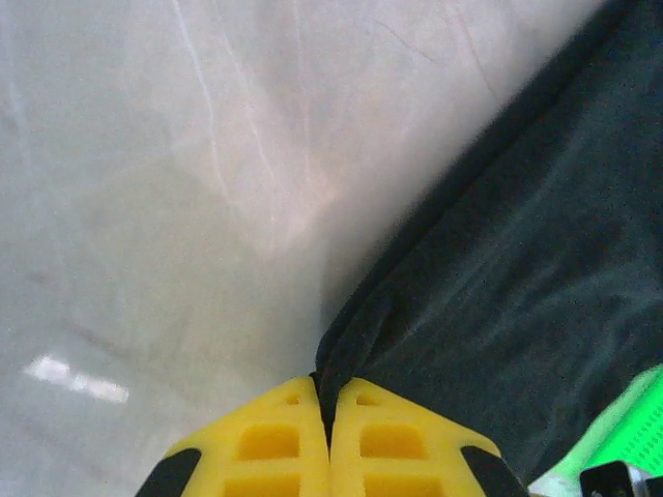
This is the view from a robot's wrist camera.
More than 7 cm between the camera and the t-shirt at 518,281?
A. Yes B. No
A

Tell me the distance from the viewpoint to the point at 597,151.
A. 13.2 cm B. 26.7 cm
A

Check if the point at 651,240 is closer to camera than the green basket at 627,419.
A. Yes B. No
A

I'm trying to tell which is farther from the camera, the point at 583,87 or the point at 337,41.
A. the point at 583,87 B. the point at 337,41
A

